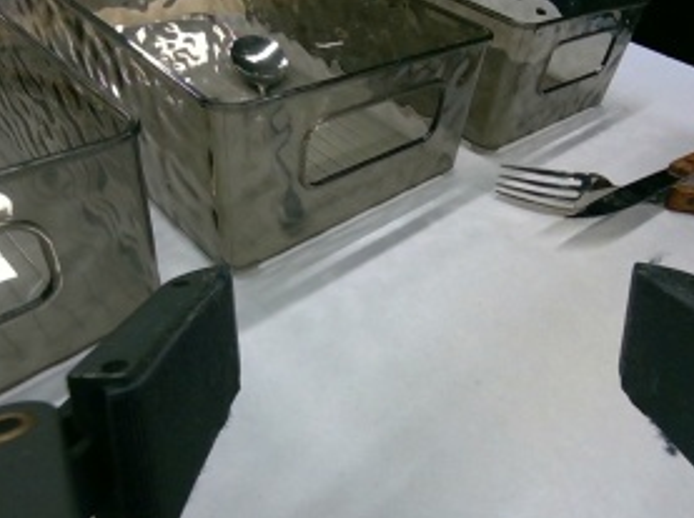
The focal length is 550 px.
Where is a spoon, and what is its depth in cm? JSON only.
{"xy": [256, 53], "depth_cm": 34.0}
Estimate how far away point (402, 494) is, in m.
0.166
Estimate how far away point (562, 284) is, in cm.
25.0
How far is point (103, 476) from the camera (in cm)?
6.6
